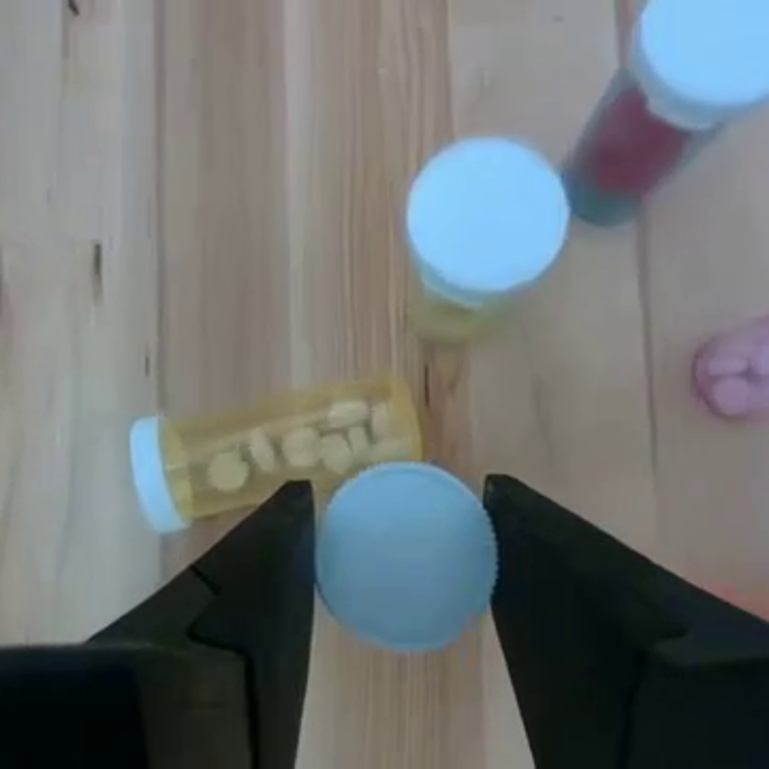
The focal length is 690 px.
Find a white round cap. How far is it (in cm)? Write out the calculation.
Pixel: (406, 535)
Edges: (406, 464), (406, 650)
Span in the image = 650 − 464 = 186 px
Physical span ≈ 2.5 cm
Depth = focal length × physical span ÷ span in the image = 690 × 2.5 ÷ 186 = 9.3 cm
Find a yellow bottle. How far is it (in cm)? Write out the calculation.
Pixel: (212, 462)
Edges: (136, 478), (420, 429)
Span in the image = √((420 − 136)² + (478 − 429)²) = 288 px
Physical span ≈ 6.4 cm
Depth = focal length × physical span ÷ span in the image = 690 × 6.4 ÷ 288 = 15.3 cm
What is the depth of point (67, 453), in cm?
17.5
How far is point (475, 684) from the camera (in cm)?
16.4
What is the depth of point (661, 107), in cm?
12.0
